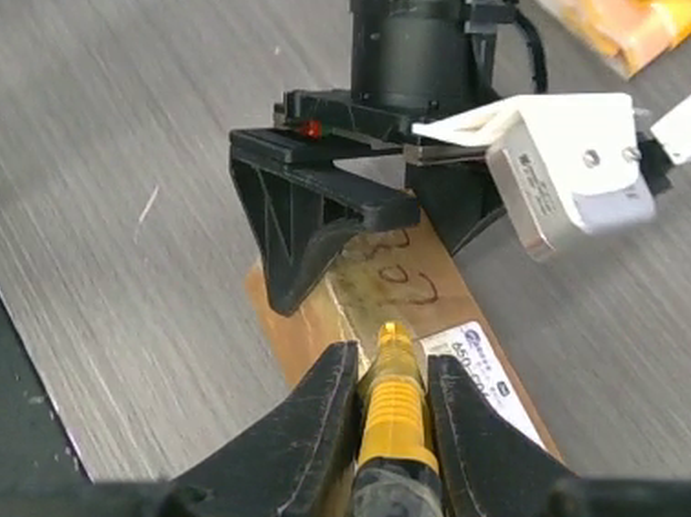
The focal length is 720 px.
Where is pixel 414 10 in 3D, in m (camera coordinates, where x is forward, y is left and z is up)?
(0.253, -0.024, 0.087)

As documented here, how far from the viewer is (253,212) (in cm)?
31.7

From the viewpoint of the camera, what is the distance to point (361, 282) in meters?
0.316

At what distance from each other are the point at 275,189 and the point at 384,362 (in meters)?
0.172

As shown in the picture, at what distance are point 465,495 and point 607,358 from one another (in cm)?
33.1

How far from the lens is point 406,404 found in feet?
0.356

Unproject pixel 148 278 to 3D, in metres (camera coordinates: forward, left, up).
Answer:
(0.423, 0.112, -0.012)

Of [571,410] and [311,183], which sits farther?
[571,410]

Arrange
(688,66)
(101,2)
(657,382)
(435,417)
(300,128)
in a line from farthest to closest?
(101,2), (688,66), (657,382), (300,128), (435,417)

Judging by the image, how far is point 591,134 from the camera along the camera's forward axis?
0.210 meters

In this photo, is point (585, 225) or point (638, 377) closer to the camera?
point (585, 225)

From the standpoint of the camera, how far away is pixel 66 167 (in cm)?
45.1

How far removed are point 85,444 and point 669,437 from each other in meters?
0.315

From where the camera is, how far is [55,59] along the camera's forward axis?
0.476m

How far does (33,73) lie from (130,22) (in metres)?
0.069

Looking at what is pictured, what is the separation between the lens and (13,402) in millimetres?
410

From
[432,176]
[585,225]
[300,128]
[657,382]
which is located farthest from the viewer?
[657,382]

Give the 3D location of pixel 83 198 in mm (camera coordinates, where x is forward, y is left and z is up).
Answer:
(444, 156, 36)

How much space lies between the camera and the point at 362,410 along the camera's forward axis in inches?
4.63

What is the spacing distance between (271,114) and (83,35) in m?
0.140

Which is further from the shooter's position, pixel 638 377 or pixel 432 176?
pixel 638 377

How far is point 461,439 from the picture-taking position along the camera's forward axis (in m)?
0.092

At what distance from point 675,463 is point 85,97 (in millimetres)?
408
